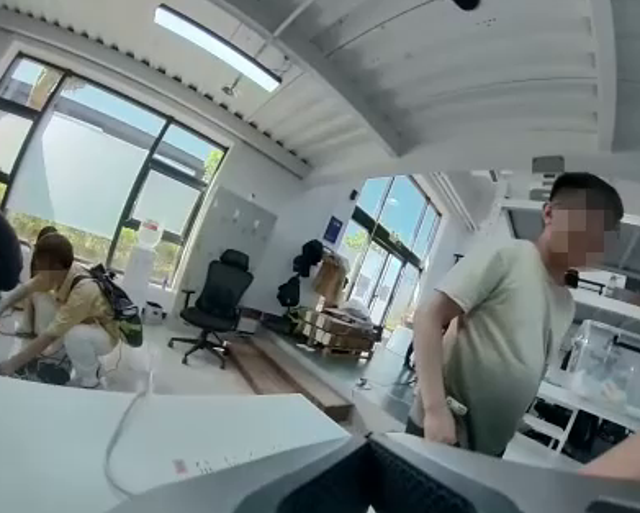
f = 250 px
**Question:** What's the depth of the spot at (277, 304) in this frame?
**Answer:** ~391.6cm

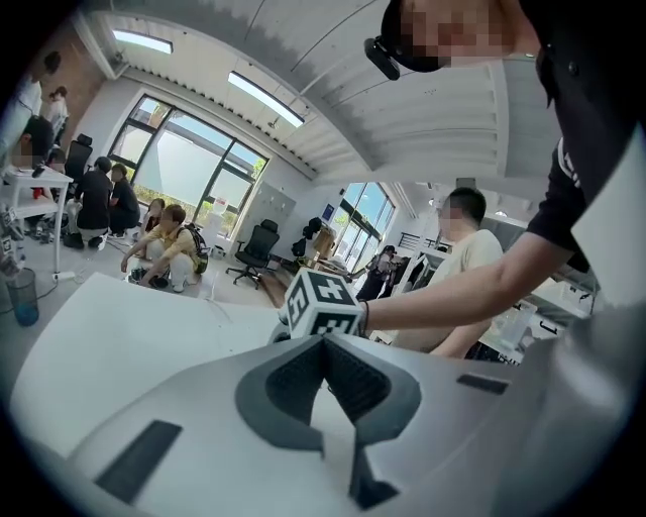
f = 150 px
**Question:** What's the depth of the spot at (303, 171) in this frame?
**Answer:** ~342.3cm

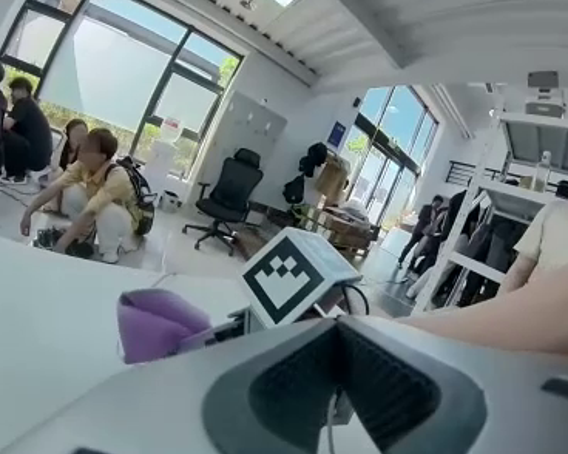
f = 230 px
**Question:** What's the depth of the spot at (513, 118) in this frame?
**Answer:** ~80.0cm

